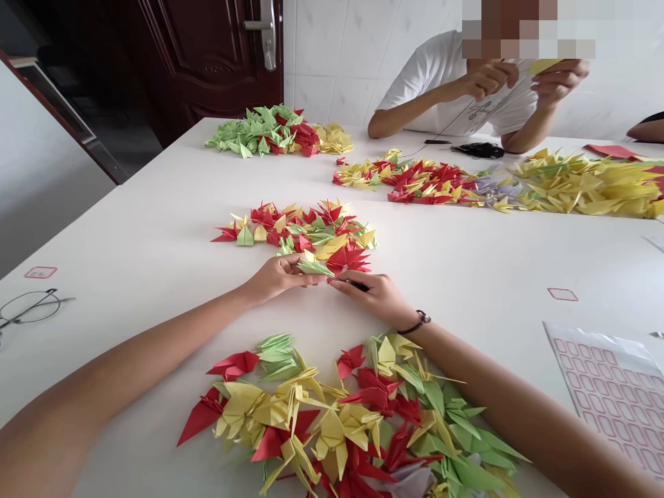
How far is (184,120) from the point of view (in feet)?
4.640

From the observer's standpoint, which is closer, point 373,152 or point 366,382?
point 366,382

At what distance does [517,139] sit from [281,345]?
3.164ft

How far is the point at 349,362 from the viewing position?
10.11 inches

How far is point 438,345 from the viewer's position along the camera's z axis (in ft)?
0.866

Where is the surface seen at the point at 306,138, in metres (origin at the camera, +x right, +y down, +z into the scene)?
(-0.078, -0.421, 0.626)

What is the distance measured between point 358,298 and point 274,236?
7.56 inches

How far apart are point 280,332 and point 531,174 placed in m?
0.865

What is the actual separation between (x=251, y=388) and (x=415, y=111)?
88.2 centimetres

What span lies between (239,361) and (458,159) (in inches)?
35.21

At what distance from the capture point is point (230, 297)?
0.255 meters

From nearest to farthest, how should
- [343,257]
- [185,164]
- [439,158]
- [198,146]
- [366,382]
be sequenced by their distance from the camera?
[366,382]
[343,257]
[185,164]
[198,146]
[439,158]

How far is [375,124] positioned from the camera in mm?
749

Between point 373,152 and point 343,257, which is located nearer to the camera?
point 343,257

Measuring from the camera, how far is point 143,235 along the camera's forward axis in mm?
354

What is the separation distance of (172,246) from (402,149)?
2.600 feet

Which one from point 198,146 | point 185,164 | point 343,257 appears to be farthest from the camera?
point 198,146

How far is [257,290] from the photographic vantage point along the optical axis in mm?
260

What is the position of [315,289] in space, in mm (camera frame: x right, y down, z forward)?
(-27, 82, 331)

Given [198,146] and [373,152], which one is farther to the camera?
[373,152]

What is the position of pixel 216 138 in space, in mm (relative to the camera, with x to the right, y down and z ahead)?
(-353, -446, 622)

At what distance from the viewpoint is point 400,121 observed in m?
0.698

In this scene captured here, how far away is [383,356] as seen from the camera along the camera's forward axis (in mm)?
259
